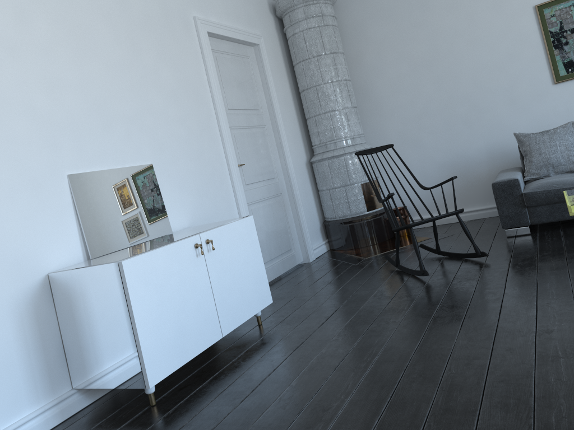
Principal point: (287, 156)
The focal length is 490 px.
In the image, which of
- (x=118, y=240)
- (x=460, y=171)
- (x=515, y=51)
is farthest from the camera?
(x=460, y=171)

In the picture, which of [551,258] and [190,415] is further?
[551,258]

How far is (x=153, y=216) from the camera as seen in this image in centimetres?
331

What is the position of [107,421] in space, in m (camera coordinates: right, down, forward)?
(-0.85, 1.27, 2.36)

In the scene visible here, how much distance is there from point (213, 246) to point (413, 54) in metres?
3.60

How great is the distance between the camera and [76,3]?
318cm

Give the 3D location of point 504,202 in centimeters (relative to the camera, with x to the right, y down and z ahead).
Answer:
(183, 39, 416)

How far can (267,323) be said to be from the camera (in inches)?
131

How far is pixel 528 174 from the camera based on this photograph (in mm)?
4482

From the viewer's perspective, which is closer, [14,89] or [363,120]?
[14,89]

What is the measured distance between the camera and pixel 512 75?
510cm

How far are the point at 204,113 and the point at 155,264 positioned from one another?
185 cm

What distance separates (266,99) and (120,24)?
6.58 ft

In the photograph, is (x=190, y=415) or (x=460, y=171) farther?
(x=460, y=171)

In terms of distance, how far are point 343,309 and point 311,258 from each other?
6.27ft

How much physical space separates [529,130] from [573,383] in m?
3.78

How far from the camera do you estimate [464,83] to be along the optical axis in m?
5.32

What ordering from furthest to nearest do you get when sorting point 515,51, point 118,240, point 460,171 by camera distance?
point 460,171, point 515,51, point 118,240

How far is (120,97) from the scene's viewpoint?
3.34 meters

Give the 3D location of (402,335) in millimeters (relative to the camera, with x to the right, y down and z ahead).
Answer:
(601, 934, 2574)

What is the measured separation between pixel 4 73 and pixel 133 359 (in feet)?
5.37

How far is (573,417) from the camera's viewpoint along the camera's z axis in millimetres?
1560

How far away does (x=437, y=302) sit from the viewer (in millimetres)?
2965
